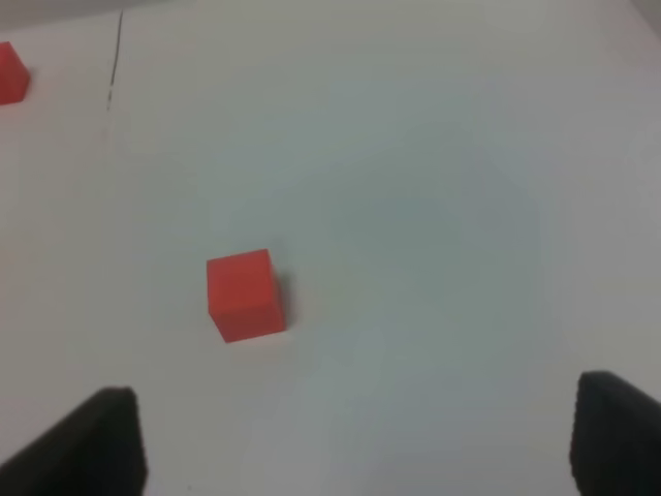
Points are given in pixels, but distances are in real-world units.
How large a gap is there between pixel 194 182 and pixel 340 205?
121 millimetres

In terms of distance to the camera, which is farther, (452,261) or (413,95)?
(413,95)

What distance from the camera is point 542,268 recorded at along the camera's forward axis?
41.6cm

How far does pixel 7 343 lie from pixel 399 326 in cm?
25.3

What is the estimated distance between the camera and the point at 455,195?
465 mm

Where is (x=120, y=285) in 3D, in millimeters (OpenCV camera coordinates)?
(-148, 26, 440)

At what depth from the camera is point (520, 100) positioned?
52.7cm

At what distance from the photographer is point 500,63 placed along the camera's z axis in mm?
562

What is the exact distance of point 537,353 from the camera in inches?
14.87

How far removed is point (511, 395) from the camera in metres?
0.363

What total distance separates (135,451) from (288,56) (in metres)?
0.531

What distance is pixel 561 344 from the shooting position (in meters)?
0.380

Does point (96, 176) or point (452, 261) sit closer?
point (452, 261)

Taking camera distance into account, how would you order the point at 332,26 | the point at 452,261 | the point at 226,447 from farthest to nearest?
the point at 332,26, the point at 452,261, the point at 226,447

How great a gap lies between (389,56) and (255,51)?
130 millimetres

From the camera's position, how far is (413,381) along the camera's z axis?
14.74 inches

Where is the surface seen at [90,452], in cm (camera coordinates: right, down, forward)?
(-3.7, 3.1, 9.7)

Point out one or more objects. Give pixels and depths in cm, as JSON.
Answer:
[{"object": "red cube", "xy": [245, 295], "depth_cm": 37.1}]
